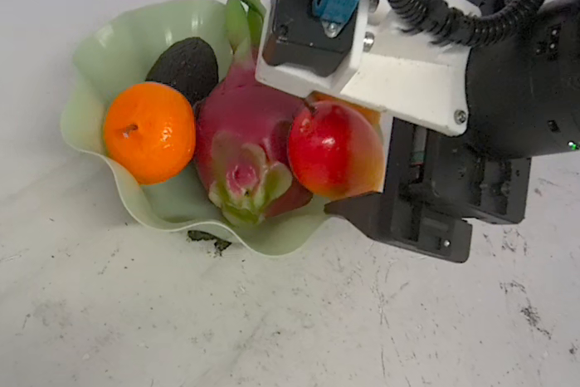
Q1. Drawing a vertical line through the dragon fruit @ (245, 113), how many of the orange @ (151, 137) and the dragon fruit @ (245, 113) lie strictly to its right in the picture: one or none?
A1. none

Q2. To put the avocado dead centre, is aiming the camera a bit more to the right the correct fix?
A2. no

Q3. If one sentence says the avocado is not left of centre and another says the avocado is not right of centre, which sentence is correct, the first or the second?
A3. the second

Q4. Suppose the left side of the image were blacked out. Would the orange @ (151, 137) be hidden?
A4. yes

